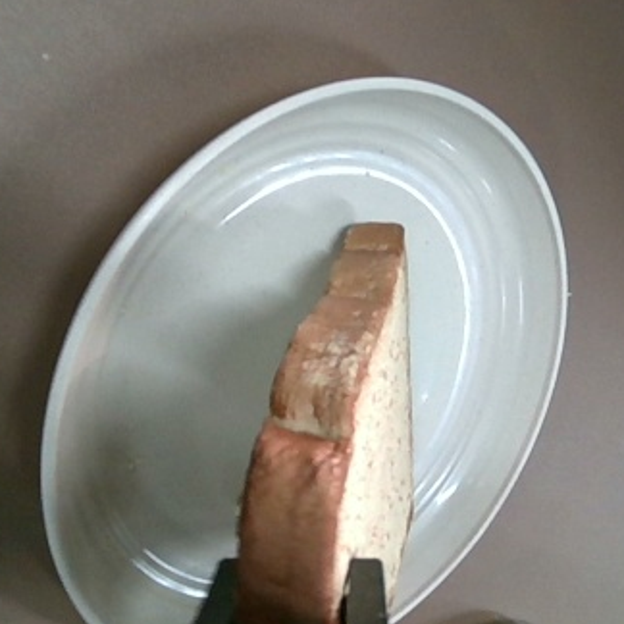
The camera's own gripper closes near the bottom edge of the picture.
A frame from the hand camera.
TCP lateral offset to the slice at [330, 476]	right: 0.8 cm
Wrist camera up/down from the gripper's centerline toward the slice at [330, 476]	up
